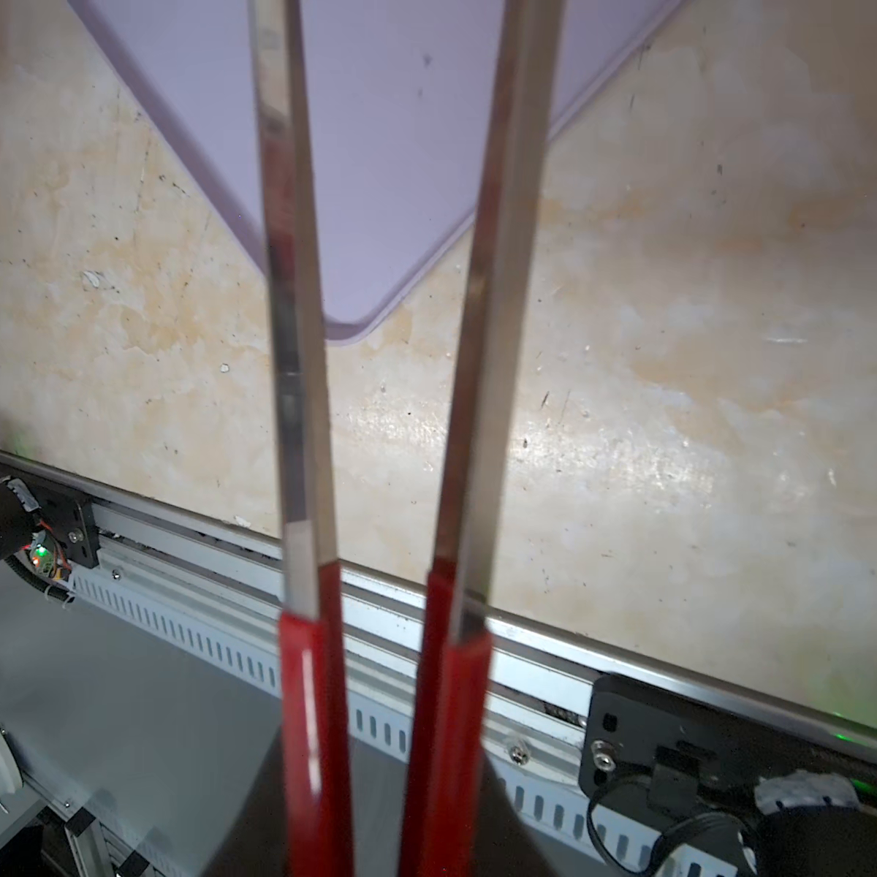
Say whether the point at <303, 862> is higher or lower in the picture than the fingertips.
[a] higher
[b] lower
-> b
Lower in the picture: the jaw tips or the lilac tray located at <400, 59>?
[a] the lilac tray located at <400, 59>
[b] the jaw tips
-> b
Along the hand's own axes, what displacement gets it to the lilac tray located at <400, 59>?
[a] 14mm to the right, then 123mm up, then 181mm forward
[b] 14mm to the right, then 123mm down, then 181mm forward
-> a
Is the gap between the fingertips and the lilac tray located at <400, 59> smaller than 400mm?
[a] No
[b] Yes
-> b
